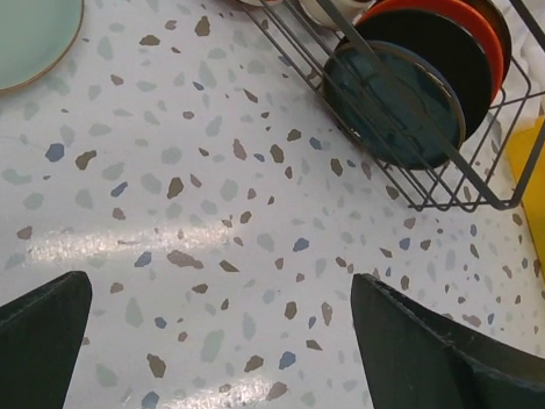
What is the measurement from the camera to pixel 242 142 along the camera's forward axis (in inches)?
16.38

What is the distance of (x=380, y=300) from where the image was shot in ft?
0.389

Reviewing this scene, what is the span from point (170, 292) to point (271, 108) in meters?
0.203

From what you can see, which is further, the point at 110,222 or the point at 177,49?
the point at 177,49

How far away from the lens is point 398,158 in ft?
1.439

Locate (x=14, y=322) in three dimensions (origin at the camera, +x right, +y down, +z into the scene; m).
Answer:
(-0.057, 0.026, 0.095)

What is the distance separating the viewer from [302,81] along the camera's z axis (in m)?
0.473

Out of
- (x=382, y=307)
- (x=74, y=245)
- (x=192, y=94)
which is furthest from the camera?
(x=192, y=94)

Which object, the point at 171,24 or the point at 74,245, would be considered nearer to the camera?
the point at 74,245

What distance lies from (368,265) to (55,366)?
0.376 m

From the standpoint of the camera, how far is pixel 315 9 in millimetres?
458

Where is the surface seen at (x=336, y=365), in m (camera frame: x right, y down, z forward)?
(0.057, 0.145, 0.411)

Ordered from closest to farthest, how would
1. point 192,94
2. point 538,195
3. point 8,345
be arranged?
point 8,345 → point 192,94 → point 538,195

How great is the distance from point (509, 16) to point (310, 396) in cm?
56.6

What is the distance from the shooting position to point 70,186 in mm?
327

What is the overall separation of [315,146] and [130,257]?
0.217 m

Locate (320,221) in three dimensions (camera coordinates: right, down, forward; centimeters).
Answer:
(4.5, 1.6, 44.1)

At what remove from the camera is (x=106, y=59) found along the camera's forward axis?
365 mm

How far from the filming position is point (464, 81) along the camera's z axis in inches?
15.81

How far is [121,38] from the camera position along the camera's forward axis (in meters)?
0.377

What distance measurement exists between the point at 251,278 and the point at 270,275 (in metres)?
0.018

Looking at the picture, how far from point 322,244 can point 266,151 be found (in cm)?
10.3

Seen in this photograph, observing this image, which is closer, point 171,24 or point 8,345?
point 8,345
